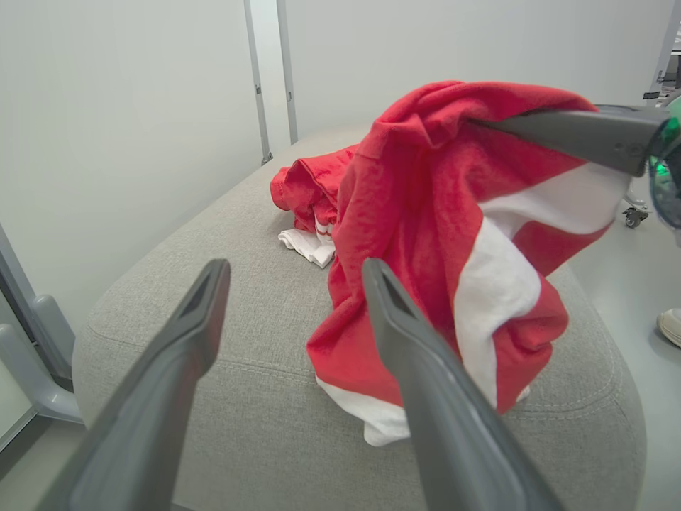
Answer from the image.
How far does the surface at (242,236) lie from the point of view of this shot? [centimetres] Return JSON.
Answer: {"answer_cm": 42.7}
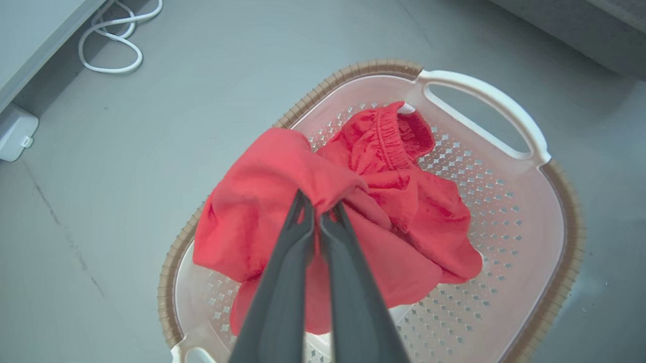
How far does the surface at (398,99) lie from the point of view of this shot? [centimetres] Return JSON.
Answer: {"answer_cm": 22.6}
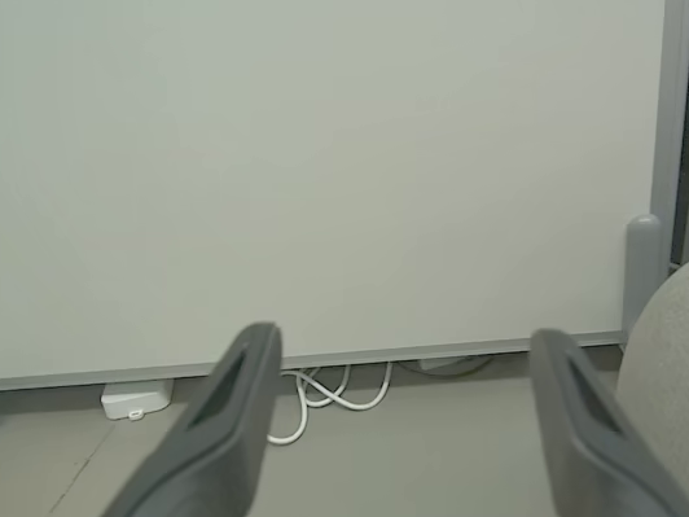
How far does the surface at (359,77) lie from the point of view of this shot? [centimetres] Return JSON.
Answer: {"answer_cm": 68.6}
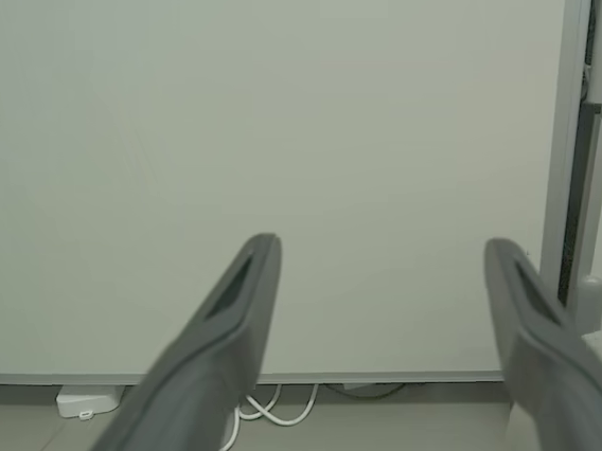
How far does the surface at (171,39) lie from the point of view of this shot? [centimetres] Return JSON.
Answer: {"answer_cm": 65.0}
